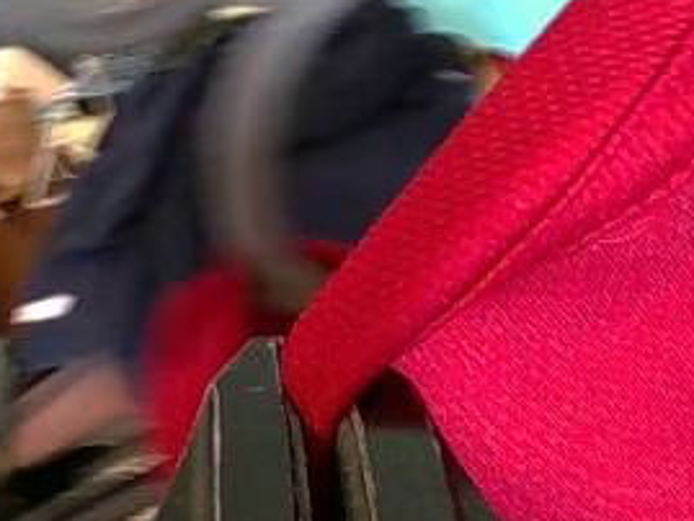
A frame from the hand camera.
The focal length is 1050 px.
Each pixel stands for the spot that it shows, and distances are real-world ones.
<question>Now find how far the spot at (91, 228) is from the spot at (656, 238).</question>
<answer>Approximately 0.644 metres.</answer>
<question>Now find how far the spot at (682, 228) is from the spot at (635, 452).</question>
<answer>Approximately 0.025 metres.</answer>
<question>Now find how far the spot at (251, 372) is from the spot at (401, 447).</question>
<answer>Approximately 0.014 metres.</answer>
